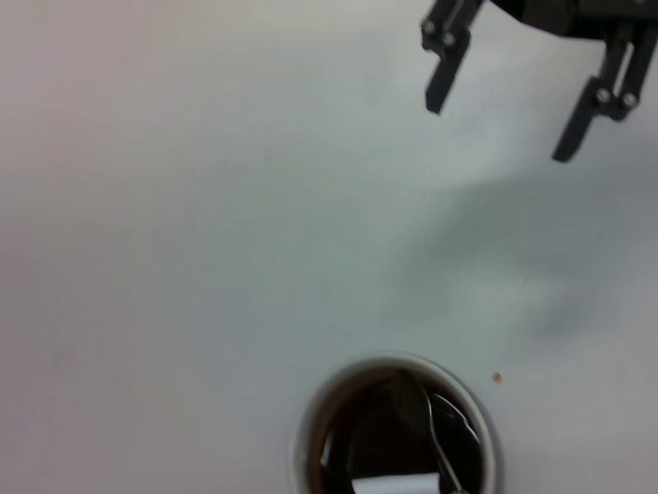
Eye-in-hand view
[request] Distance of the spot at pixel column 373, row 43 from the lens? Report lengths in centimeters. No need to be exact.
[reply] The spot at pixel column 373, row 43 appears at a camera distance of 40 cm.
[request] What depth does the camera see the spot at pixel column 178, row 246 at? Report lengths in centimeters. No need to be exact.
[reply] The spot at pixel column 178, row 246 appears at a camera distance of 38 cm.
[request] Please report the distance between the lens and the spot at pixel column 155, row 219. Report lengths in centimeters. No need to be exact.
[reply] From the lens, the spot at pixel column 155, row 219 is about 39 cm away.
[request] From this vantage point, how far off is the spot at pixel column 330, row 268? Report lengths in centimeters. No need to be exact.
[reply] The camera sees the spot at pixel column 330, row 268 at a depth of 36 cm.
[request] I wonder if the spot at pixel column 106, row 201 is further away from the camera than the spot at pixel column 583, row 324. Yes or no?
[reply] Yes.
[request] What depth does the camera see the spot at pixel column 40, row 424 at? Report lengths in centimeters. No need to be exact.
[reply] The camera sees the spot at pixel column 40, row 424 at a depth of 36 cm.
[request] If you stretched a string from the spot at pixel column 373, row 43 straight to the spot at pixel column 330, row 268, how long would it be? Report lengths in centimeters. No need to be exact.
[reply] The actual distance between the spot at pixel column 373, row 43 and the spot at pixel column 330, row 268 is close to 15 cm.
